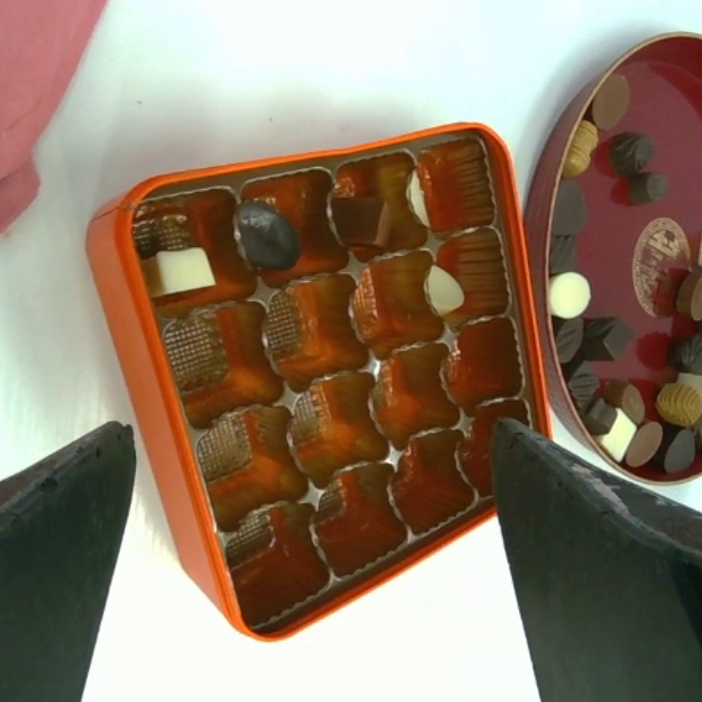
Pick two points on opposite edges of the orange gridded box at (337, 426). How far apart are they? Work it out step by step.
Real size ≈ 18.2 cm
Edge pixels: (290, 156), (366, 590)
Size in the image = √((366 − 290)² + (590 − 156)²) = 441 px
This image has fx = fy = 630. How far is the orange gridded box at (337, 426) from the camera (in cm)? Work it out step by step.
Distance from the camera = focal length × real size / size in the image = 630 × 18.2 / 441 = 26.0 cm
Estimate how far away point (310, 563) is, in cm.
27.3
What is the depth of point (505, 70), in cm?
36.0
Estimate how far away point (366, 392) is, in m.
0.282
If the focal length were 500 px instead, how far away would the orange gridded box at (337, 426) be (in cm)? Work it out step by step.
Distance from the camera = focal length × real size / size in the image = 500 × 18.2 / 441 = 20.6 cm
